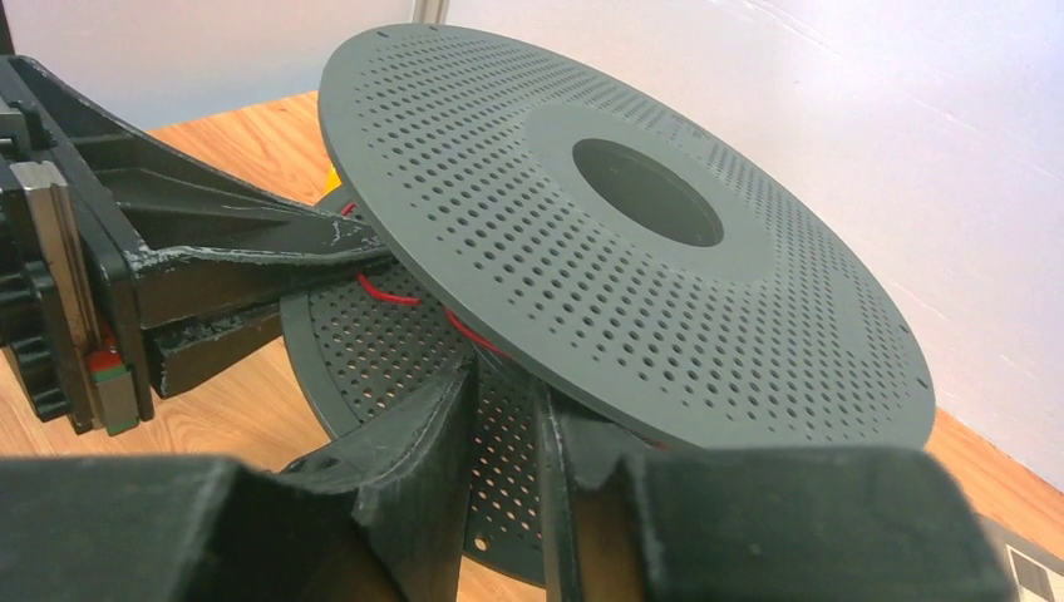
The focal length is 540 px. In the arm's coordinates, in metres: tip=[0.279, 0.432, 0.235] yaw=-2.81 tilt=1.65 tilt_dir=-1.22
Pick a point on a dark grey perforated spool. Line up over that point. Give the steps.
Dark grey perforated spool: pixel (600, 235)
Going straight down, the gripper lands at: (505, 363)
Error right in the picture ≈ 0.011 m
Error up in the picture ≈ 0.009 m
Picture right, in the arm's axes = (cos(yaw), sin(yaw)) = (cos(-2.81), sin(-2.81)) = (-0.946, -0.326)
Picture up, in the arm's axes = (-sin(yaw), cos(yaw)) = (0.326, -0.946)
Move = error right · picture right + error up · picture up = 0.011 · (-0.946, -0.326) + 0.009 · (0.326, -0.946) = (-0.007, -0.012) m
Goal = tip + move = (0.279, 0.432) + (-0.007, -0.012) = (0.272, 0.420) m
Distance to move = √((-0.007)² + (-0.012)²) = 0.014 m
Already lined up (within 0.02 m)? 0.014 < 0.02, so yes
